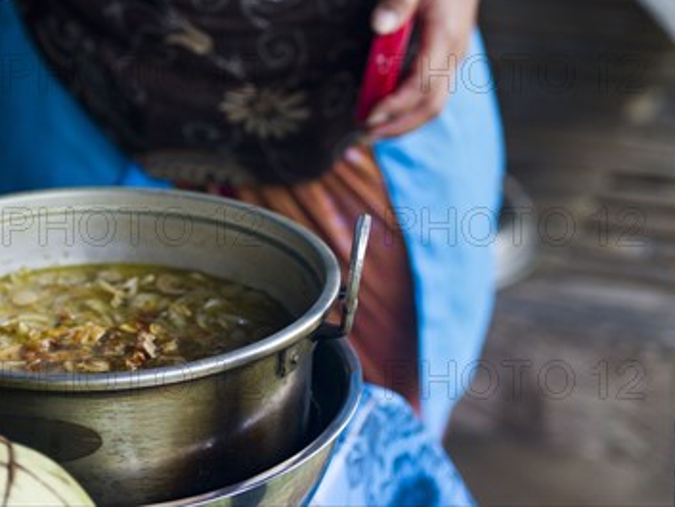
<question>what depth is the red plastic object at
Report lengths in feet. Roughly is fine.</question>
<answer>About 5 feet.</answer>
